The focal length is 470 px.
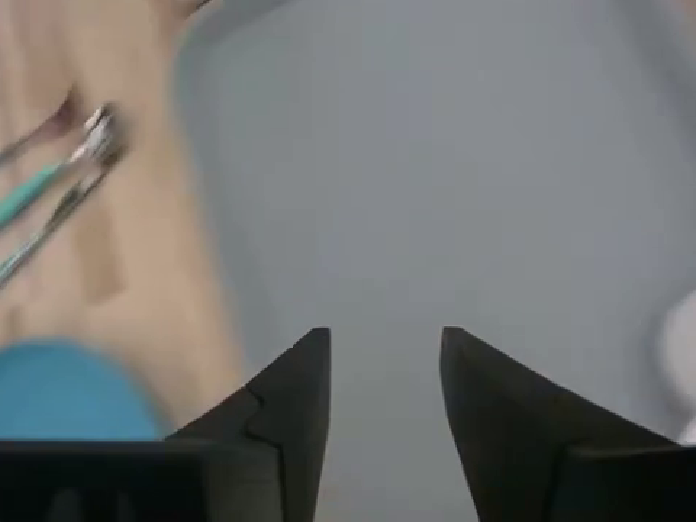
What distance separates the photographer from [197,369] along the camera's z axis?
0.368 m

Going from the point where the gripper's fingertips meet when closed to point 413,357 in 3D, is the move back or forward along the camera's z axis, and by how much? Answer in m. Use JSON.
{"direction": "forward", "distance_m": 0.207}

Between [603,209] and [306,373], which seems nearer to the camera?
[306,373]

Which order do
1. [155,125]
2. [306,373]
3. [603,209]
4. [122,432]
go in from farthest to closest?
[155,125] → [122,432] → [603,209] → [306,373]

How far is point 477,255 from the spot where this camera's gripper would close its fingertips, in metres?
0.223

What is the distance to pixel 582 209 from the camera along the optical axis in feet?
1.009

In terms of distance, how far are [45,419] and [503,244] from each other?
0.381 meters

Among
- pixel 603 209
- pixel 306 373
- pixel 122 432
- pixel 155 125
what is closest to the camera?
pixel 306 373

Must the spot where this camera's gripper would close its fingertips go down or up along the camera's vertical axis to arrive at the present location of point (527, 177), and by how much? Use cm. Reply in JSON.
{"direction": "up", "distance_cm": 7.6}

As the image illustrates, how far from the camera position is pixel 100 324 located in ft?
1.306

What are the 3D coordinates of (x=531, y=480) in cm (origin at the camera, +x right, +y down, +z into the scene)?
(2.6, 3.1, 6.6)

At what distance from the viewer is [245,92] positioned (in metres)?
0.386

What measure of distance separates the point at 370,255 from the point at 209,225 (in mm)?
141

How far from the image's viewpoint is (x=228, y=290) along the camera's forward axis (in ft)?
1.219

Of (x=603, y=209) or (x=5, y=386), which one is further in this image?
(x=5, y=386)

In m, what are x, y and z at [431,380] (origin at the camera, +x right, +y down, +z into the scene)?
(0.055, 0.079, 0.311)

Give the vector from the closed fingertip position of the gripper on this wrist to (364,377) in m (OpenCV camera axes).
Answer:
(0.002, 0.061, 0.212)

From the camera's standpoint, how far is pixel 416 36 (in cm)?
35.0

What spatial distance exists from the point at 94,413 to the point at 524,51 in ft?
1.387

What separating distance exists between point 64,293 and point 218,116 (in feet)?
0.690

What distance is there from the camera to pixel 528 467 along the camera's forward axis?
66 millimetres

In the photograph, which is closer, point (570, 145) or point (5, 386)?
point (570, 145)

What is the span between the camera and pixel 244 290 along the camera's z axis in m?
0.345

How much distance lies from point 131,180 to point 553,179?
1.129ft

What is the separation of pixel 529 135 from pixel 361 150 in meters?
0.118

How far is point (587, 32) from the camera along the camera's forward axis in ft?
1.062

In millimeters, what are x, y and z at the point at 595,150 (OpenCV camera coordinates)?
(164, -74, 312)
